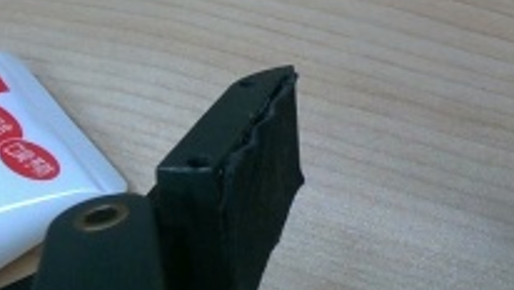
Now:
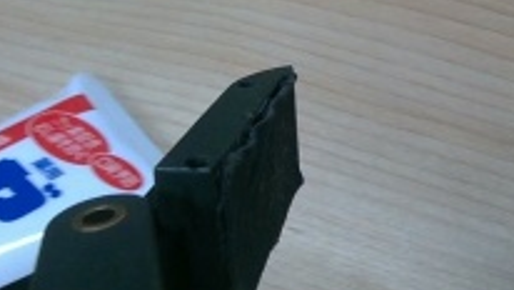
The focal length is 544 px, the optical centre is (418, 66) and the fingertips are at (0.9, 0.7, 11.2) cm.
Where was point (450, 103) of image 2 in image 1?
[406, 78]
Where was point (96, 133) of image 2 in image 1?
[7, 117]
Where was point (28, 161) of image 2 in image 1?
out of view
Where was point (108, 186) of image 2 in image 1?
[19, 176]
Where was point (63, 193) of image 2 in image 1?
out of view
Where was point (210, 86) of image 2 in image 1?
[145, 64]
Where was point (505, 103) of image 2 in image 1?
[466, 77]
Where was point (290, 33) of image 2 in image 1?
[235, 6]
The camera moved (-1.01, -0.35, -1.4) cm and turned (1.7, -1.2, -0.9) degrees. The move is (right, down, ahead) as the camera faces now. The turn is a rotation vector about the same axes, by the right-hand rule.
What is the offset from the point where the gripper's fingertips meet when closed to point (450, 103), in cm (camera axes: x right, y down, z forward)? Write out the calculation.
In image 1: (406, 78)
Lens distortion: small
With the camera's turn undone = (406, 78) rotated by (-1.7, 1.2, 0.9) degrees = (417, 94)
Parallax in x = 417 - 450 = -33 px
Pixels from centre = 417 - 418 = -1 px
Depth = (focal length × move right - pixels from centre × move ahead) / parallax = (544 × (-1.01) - (-1) × (-1.4)) / (-33) = (-549.44 - 1.4) / (-33) = -550.84 / (-33) = 16.7 cm
Right of the camera = (x - centre x) × depth / focal length = (450 - 418) × 16.7 / 544 = 1.0 cm
Down from the camera = (y - centre y) × depth / focal length = (103 - 66) × 16.7 / 544 = 1.1 cm
From the fingertips = (right, down, depth) - fingertips = (1.0, 1.1, 16.7) - (0.9, 0.7, 11.2) = (0.1, 0.4, 5.5) cm
Would closing now pinch that exact spot? no
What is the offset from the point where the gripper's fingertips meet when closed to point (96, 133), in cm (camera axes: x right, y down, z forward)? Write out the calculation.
In image 1: (7, 117)
Lens distortion: small
With the camera's turn undone = (7, 117) rotated by (-1.7, 1.2, 0.9) degrees = (23, 126)
Parallax in x = 23 - 96 = -73 px
Pixels from centre = 23 - 418 = -395 px
Depth = (focal length × move right - pixels from centre × move ahead) / parallax = (544 × (-1.01) - (-395) × (-1.4)) / (-73) = (-549.44 - 553) / (-73) = -1102.44 / (-73) = 15.1 cm
Right of the camera = (x - centre x) × depth / focal length = (96 - 418) × 15.1 / 544 = -8.9 cm
Down from the camera = (y - centre y) × depth / focal length = (133 - 66) × 15.1 / 544 = 1.9 cm
From the fingertips = (right, down, depth) - fingertips = (-8.9, 1.9, 15.1) - (0.9, 0.7, 11.2) = (-9.8, 1.2, 3.9) cm
Would closing now pinch that exact spot? no
